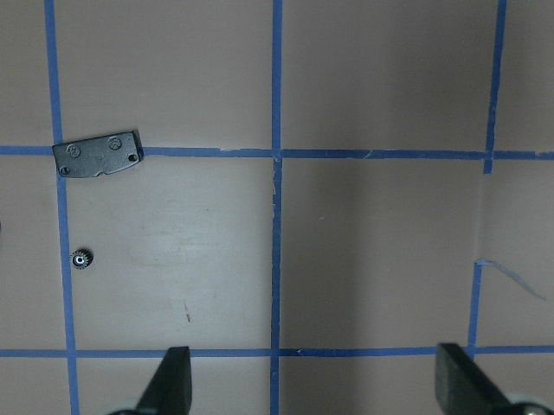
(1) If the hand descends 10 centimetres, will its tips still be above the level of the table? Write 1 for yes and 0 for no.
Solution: 1
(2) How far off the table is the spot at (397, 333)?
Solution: Relative to the table, the height of the spot at (397, 333) is 0.0 centimetres.
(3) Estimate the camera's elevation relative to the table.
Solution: The lens's height over the table is 45.3 centimetres.
